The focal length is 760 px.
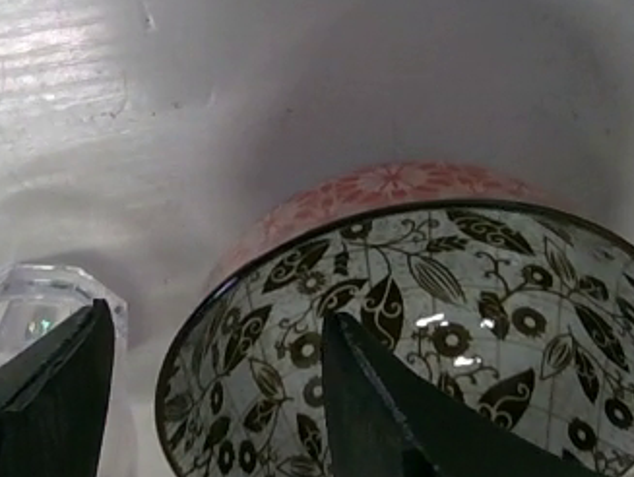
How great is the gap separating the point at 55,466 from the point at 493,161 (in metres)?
0.14

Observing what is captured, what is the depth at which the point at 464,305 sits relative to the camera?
21.8 centimetres

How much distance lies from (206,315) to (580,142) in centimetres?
10.8

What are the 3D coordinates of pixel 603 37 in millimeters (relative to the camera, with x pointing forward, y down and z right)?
(185, -47, 67)

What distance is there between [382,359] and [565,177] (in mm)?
113

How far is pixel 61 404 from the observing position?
4.19 inches

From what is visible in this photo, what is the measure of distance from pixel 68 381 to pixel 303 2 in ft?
0.33

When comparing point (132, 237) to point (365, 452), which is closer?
point (365, 452)

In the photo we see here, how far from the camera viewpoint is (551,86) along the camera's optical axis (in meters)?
0.19

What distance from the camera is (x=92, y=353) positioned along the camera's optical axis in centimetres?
12.7

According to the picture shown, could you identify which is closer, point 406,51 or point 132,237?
point 406,51

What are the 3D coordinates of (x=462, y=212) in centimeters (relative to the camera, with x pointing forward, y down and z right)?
(19.6, -0.7, 3.6)

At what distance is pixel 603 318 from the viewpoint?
188 millimetres

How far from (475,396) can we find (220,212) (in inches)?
3.55

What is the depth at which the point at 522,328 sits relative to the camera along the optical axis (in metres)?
0.21

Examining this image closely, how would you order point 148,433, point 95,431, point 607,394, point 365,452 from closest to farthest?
point 365,452 → point 95,431 → point 607,394 → point 148,433

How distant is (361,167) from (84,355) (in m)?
0.10

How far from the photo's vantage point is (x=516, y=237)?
196mm

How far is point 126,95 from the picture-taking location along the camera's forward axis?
180 mm

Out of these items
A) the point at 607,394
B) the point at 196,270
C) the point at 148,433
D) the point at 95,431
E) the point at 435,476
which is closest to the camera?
the point at 435,476

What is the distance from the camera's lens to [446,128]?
0.640ft

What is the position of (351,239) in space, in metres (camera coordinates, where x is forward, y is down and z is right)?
(0.204, 0.000, 0.009)

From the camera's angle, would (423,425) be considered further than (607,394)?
No
